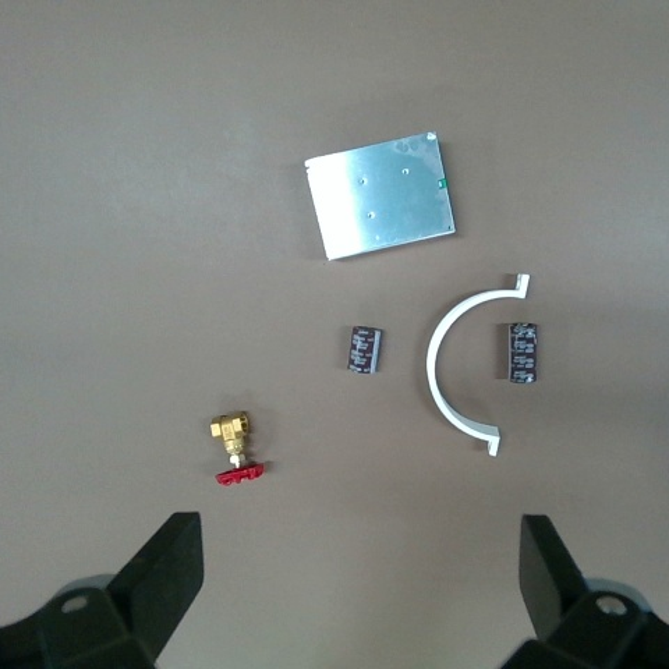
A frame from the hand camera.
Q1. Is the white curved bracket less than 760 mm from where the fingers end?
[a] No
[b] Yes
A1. b

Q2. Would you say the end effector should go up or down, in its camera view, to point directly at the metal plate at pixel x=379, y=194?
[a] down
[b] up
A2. b

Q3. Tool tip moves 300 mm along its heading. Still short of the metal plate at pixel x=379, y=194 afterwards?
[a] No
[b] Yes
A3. b

